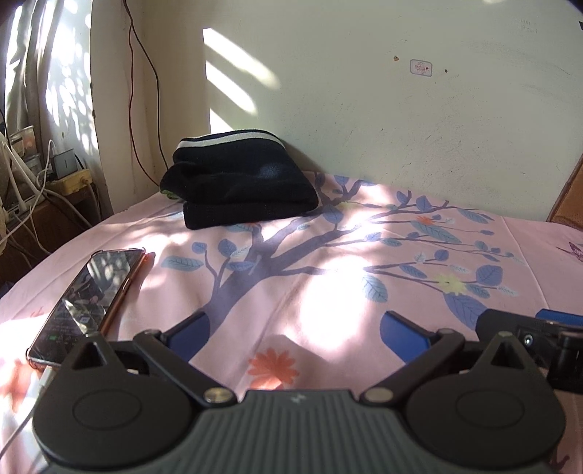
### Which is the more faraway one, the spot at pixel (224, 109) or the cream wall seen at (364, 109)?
spot at pixel (224, 109)

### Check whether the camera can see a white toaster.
no

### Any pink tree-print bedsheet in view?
yes

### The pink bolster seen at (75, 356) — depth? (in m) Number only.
no pink bolster in this image

